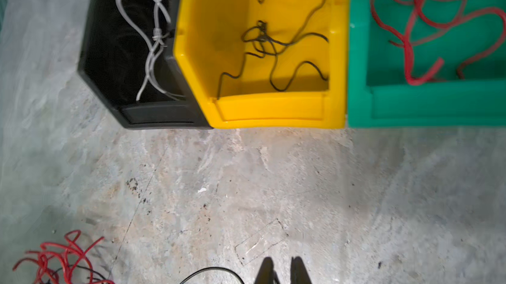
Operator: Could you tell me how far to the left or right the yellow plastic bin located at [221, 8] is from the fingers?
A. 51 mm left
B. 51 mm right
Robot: A
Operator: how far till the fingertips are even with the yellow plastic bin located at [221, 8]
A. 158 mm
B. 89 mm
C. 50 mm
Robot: A
